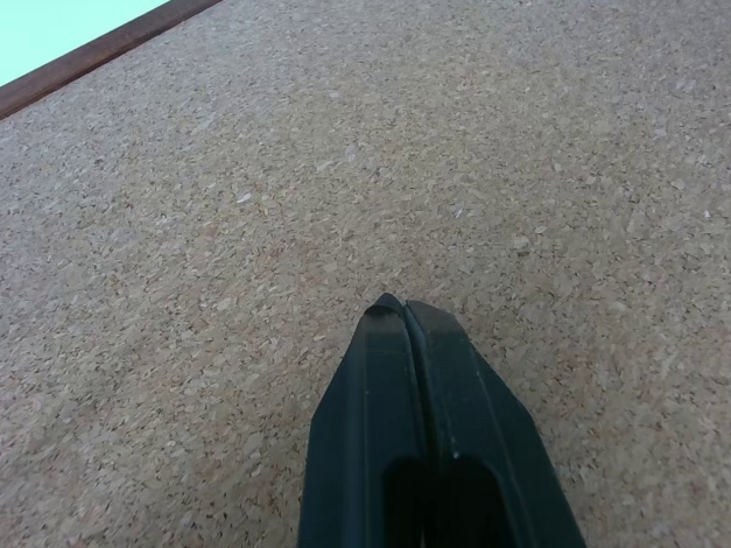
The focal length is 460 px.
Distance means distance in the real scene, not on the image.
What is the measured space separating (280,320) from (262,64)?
113 millimetres

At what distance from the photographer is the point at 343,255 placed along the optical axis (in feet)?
0.39

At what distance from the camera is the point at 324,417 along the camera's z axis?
73 millimetres

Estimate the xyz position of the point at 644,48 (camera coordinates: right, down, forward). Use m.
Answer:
(0.097, -0.079, 0.159)

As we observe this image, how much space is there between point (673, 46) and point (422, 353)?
0.16 m

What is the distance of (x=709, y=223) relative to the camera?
4.53 inches

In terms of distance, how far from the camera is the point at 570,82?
0.15m

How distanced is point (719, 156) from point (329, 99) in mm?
119

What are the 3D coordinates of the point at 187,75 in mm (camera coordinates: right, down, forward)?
(-68, -76, 176)

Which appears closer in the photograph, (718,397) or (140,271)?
(718,397)

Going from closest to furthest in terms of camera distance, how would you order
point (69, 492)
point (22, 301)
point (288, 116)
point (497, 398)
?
point (497, 398) → point (69, 492) → point (22, 301) → point (288, 116)

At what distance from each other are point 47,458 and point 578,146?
0.508 ft

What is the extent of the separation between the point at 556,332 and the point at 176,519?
0.09 metres

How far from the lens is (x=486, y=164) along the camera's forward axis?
0.437 feet

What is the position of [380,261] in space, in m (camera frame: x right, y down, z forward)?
(0.004, -0.003, 0.117)

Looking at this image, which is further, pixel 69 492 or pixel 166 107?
pixel 166 107

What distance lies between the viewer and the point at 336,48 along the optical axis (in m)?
0.18

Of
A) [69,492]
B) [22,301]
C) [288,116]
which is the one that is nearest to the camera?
[69,492]

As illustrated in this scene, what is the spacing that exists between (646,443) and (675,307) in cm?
3.4

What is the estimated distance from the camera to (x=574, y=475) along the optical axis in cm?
8.5

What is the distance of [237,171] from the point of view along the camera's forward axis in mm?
141

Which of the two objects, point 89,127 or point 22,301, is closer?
point 22,301

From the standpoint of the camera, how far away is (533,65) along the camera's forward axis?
15.9 centimetres
